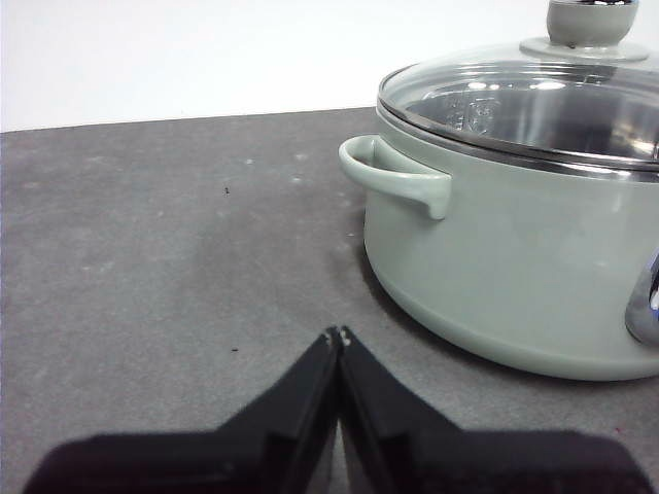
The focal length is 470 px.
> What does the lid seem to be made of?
It seems to be clear glass with a shiny metal rim.
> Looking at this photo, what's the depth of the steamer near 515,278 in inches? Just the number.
9.1
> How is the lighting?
Bright and fairly even
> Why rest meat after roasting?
Resting helps the meat keep more of its juices when it is cut.
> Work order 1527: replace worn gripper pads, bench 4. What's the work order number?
The work order number is 1527.
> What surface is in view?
It is a flat, mottled grey surface with a few small dark specks.
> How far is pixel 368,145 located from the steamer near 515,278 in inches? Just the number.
4.5
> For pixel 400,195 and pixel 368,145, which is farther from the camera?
pixel 368,145
